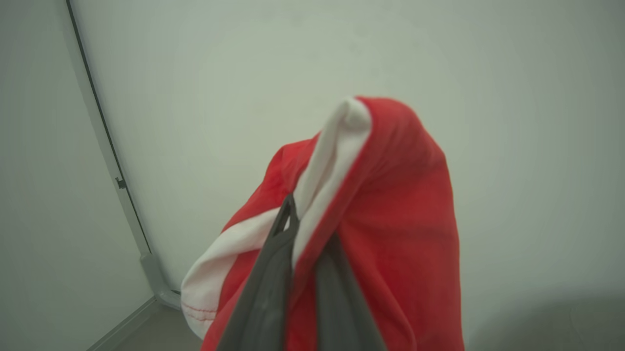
Between the surface at x=576, y=47 and the surface at x=198, y=243, which is further from where the shot was taken?
Answer:
surface at x=198, y=243
How far away from the viewer does the surface at x=502, y=87 sit? Measure in centimetres. Number only.
Answer:
33.7
Which of the surface at x=149, y=209 and the surface at x=493, y=258 is at the greater distance from the camera?
Answer:
surface at x=149, y=209
